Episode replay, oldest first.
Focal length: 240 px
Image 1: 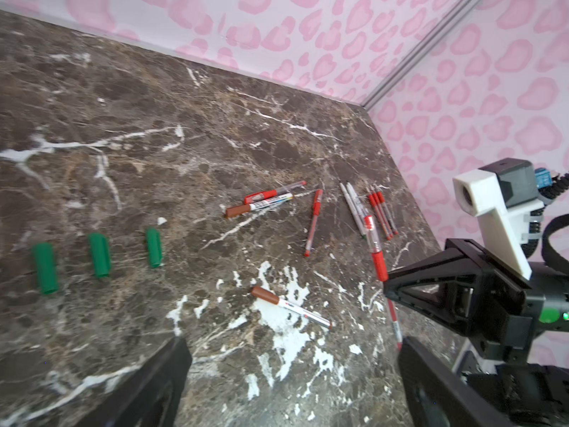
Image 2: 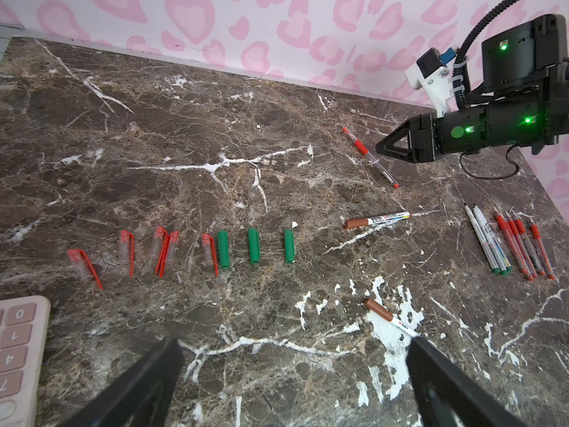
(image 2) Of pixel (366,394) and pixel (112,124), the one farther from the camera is pixel (112,124).
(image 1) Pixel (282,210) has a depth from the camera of 42.0 centimetres.
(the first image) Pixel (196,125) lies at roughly 39.3 centimetres from the camera.
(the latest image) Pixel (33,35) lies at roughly 35.6 centimetres from the camera.
